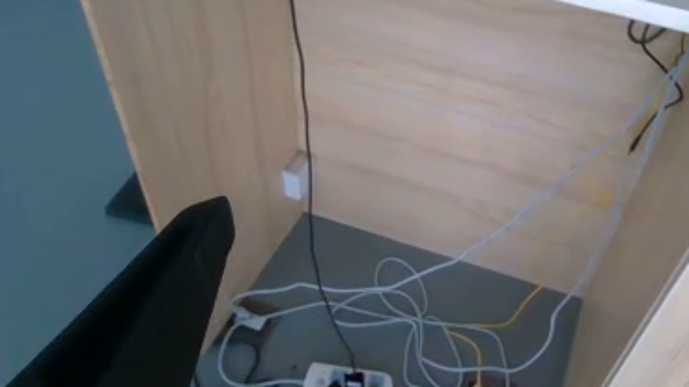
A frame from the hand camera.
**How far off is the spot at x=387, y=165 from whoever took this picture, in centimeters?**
~137.4 cm

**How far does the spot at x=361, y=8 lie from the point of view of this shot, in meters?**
~1.152 m

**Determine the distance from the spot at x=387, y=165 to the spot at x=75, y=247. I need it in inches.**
~30.6 in

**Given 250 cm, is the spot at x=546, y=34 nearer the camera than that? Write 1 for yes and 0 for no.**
1

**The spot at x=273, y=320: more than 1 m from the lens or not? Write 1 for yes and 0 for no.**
1

